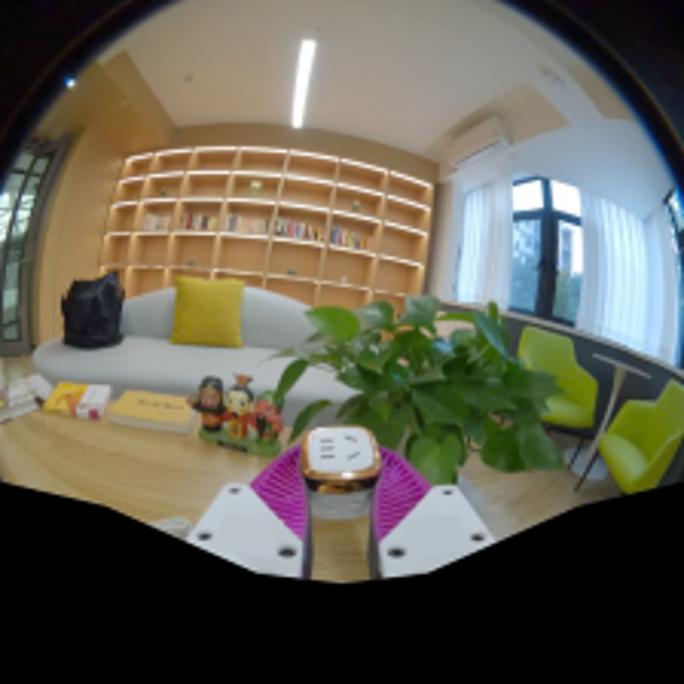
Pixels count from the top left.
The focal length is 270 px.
Q: How far back from the lens is the surface at (169,413)?
A: 47cm.
Q: nearer the camera? the surface at (545,264) or the surface at (206,270)
A: The surface at (545,264).
Q: Measure the surface at (169,413) to the surface at (206,270), straight line.
A: 246cm.
Q: Given the surface at (398,337) and the surface at (224,172), return the one farther from the camera.
A: The surface at (224,172).
Q: Estimate, in the real 3D scene, the distance from the surface at (398,337) to the surface at (557,316).
A: 261cm.
Q: What is the distance between the camera and the surface at (557,316)?
A: 198cm.
Q: Say how far the surface at (545,264) is from the surface at (178,172).
A: 401cm.
Q: Guess how far the surface at (178,172) is from the lens.
A: 208cm.
